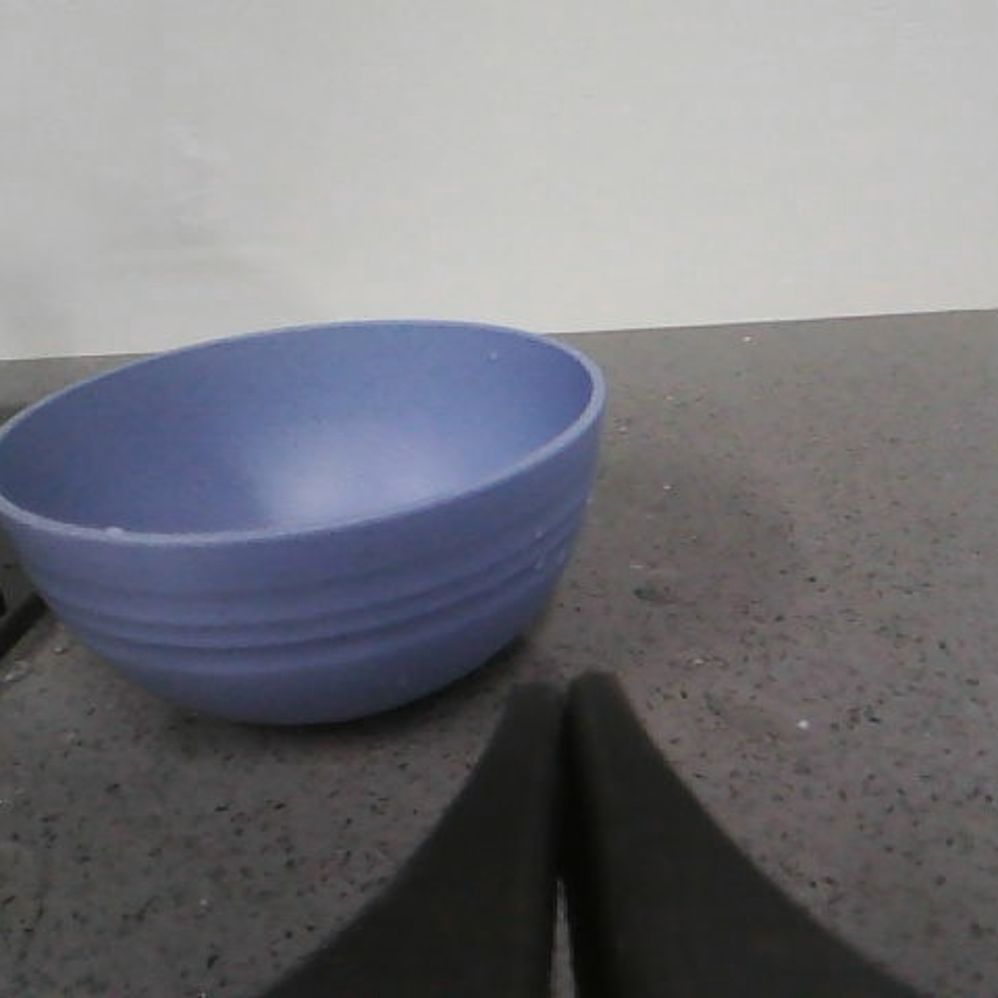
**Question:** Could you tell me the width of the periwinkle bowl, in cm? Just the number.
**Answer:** 12.1

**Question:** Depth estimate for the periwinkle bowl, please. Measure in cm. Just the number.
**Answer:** 19.3

